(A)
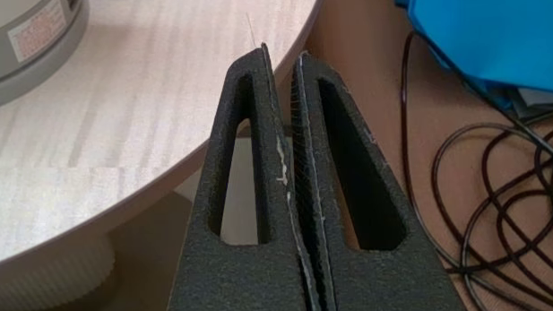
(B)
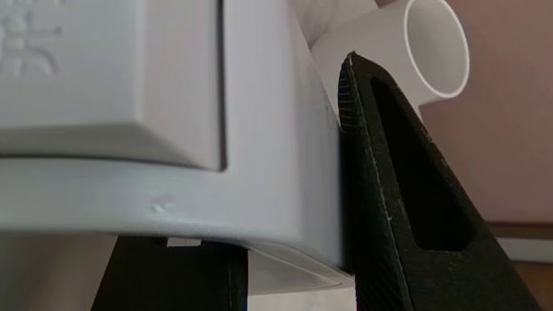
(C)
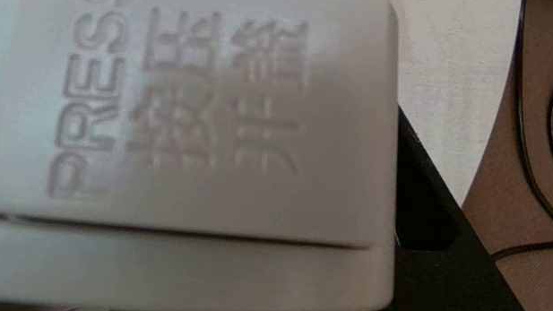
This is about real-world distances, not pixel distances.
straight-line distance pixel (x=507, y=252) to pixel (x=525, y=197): 5.1 centimetres
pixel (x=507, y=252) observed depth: 51.0 centimetres
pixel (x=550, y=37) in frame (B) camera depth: 52.7 centimetres
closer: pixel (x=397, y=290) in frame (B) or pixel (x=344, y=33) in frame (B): pixel (x=397, y=290) in frame (B)
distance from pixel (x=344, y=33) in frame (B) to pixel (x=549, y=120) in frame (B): 30.8 centimetres
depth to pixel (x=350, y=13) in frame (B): 49.8 centimetres
